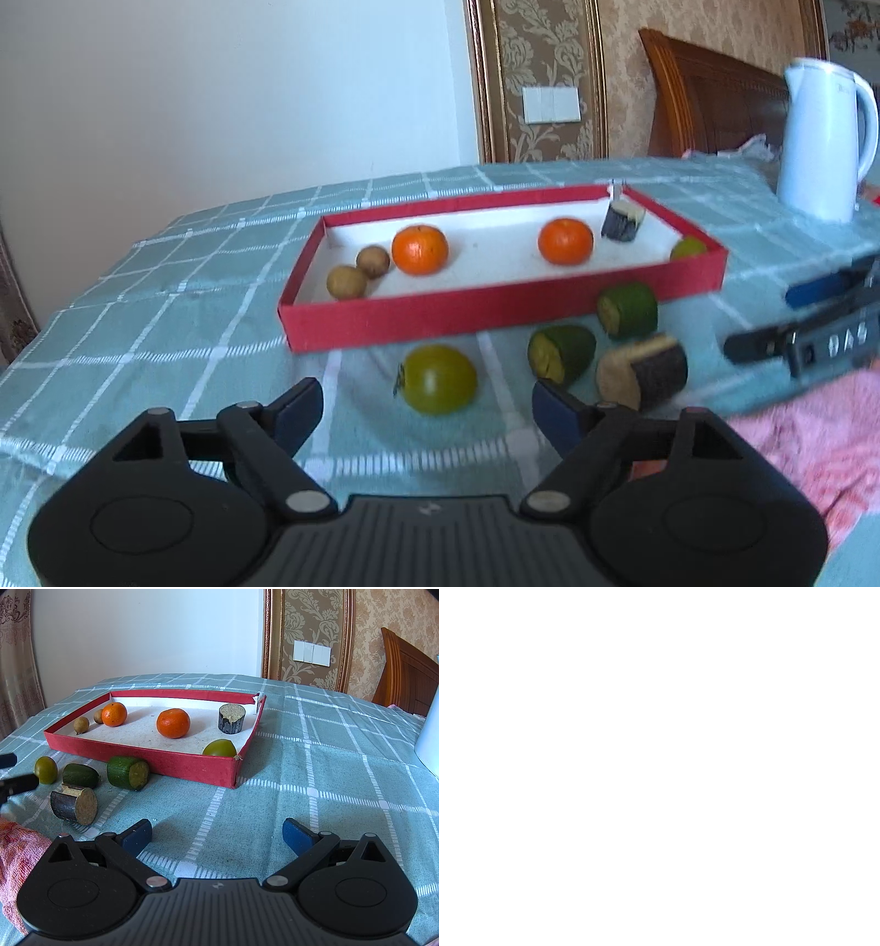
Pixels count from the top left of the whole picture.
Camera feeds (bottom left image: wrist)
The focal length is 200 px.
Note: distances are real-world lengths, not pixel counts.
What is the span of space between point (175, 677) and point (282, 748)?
49.0cm

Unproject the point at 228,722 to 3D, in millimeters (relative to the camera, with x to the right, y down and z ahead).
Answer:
(14, -64, 260)

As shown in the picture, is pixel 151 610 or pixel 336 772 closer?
pixel 336 772

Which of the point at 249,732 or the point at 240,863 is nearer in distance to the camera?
the point at 240,863

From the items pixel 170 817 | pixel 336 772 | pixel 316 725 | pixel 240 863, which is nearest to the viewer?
pixel 240 863

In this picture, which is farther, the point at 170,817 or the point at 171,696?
the point at 171,696

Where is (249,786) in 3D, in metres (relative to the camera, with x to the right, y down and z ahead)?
(0.030, 0.015, 0.197)

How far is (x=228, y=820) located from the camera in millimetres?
165

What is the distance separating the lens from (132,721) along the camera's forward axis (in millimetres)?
320

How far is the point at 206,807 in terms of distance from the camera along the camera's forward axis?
177 millimetres

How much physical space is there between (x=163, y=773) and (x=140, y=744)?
8.4 centimetres

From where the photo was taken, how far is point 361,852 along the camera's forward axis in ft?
0.211

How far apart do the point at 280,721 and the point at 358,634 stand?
0.870 metres

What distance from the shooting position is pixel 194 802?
7.17 inches

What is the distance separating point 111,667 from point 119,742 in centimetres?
81.4

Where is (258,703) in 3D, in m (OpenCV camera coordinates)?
(0.066, -0.110, 0.314)

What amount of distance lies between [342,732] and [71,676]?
1.209 meters

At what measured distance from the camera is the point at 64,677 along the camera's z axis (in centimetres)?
80.7

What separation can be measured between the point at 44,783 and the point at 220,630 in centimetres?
85.3

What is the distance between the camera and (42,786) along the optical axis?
19.1 centimetres

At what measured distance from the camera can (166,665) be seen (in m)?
0.823

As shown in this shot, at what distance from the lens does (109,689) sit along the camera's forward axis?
0.535 metres

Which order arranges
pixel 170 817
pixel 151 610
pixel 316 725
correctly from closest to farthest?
pixel 170 817 < pixel 316 725 < pixel 151 610
